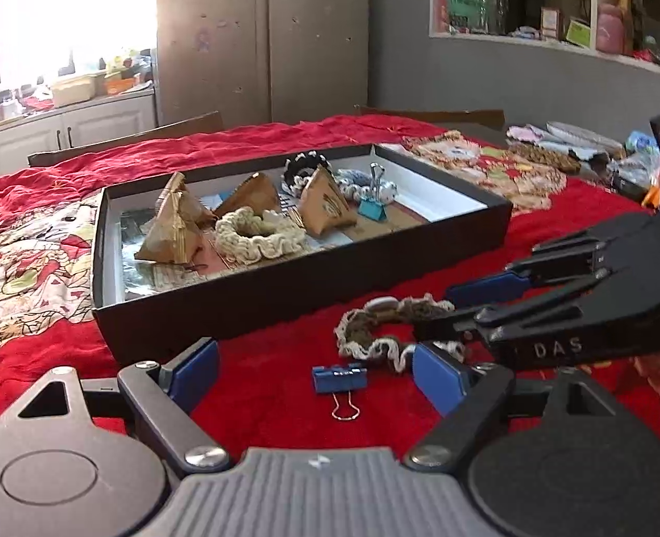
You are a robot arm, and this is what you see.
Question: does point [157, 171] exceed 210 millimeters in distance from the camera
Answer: Yes.

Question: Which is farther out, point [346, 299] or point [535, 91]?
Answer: That would be point [535, 91].

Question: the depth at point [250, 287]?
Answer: It's about 209 millimeters away.

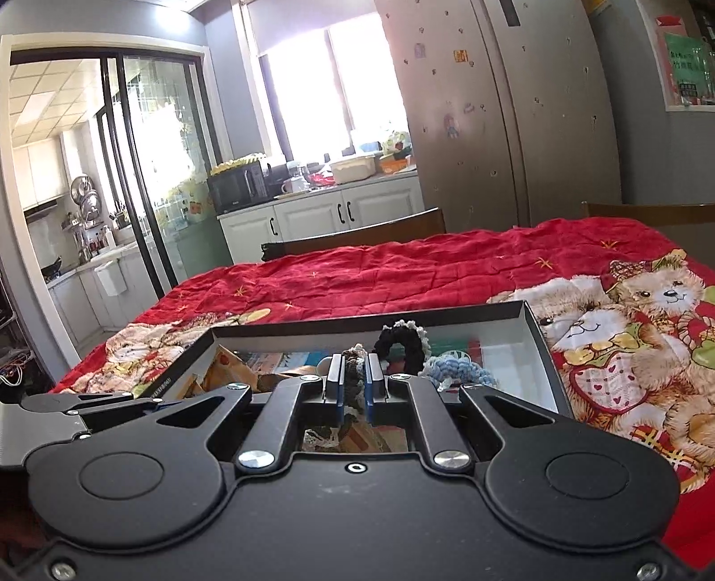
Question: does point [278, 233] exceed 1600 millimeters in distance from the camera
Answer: Yes.

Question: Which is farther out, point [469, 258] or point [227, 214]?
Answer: That would be point [227, 214].

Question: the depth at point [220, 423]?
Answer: It's about 66 millimeters away.

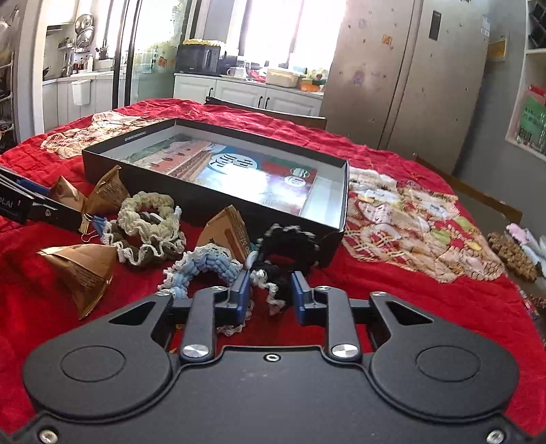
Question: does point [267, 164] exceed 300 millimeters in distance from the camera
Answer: Yes.

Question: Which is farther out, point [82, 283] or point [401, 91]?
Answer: That would be point [401, 91].

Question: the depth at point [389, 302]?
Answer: It's about 78 millimeters away.

